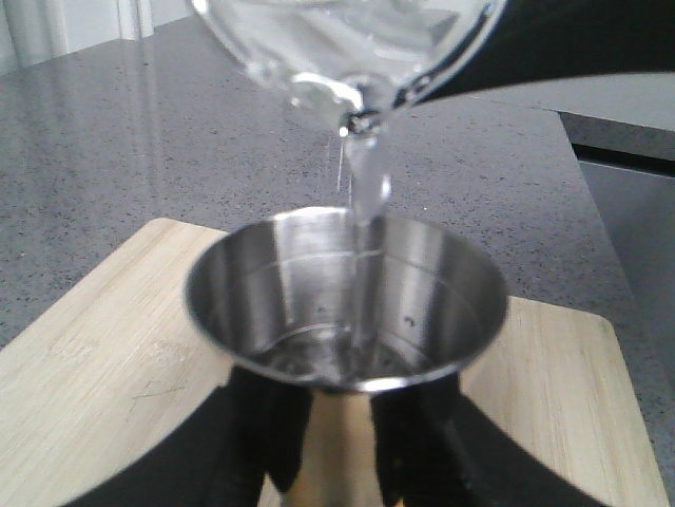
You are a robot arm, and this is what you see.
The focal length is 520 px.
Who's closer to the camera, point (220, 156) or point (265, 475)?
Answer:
Point (265, 475).
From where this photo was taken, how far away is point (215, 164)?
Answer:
Around 448mm.
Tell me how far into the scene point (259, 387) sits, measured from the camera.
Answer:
Around 90mm.
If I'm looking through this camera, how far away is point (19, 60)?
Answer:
Around 613mm.
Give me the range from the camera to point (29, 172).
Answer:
Around 399mm.
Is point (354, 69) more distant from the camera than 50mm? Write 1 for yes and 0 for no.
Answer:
1
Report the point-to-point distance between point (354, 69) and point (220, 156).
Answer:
Around 402mm.
